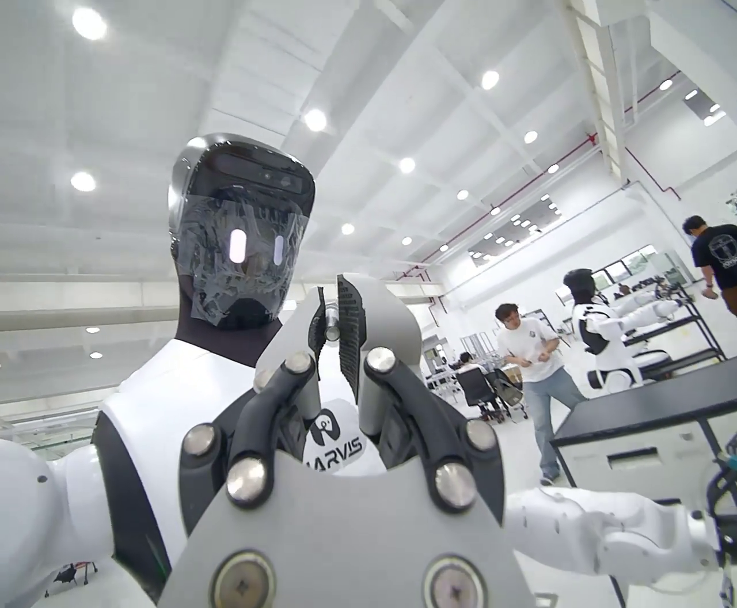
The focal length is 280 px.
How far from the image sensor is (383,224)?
15.822 ft

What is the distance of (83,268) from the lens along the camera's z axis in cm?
340.4

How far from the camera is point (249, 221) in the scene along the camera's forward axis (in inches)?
11.74

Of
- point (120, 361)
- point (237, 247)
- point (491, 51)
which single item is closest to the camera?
point (237, 247)

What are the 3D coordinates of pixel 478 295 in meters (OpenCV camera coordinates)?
(2.860, -0.082, 6.281)

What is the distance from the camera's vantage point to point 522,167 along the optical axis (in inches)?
187.50

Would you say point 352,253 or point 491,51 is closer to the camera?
point 491,51

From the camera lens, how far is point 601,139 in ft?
13.644

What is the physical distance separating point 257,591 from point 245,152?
324 millimetres

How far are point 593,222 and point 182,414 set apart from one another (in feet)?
22.011

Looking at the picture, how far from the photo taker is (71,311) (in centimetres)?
316.7

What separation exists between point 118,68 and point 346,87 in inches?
75.86

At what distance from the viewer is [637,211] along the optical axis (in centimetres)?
436.9

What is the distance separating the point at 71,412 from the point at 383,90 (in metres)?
5.843

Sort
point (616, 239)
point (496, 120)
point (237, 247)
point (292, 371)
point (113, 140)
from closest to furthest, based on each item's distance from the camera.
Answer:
point (292, 371), point (237, 247), point (113, 140), point (496, 120), point (616, 239)

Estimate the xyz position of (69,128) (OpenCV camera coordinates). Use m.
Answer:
(-2.412, -1.469, 2.167)

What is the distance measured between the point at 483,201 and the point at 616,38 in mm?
2959

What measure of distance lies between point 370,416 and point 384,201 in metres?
4.625

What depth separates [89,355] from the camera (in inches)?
153.61

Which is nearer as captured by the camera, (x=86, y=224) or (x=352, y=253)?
(x=86, y=224)

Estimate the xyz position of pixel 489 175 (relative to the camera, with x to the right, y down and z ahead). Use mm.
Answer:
(2379, -2175, 4693)

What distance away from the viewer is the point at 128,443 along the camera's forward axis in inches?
8.34

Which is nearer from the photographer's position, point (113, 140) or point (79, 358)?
point (113, 140)
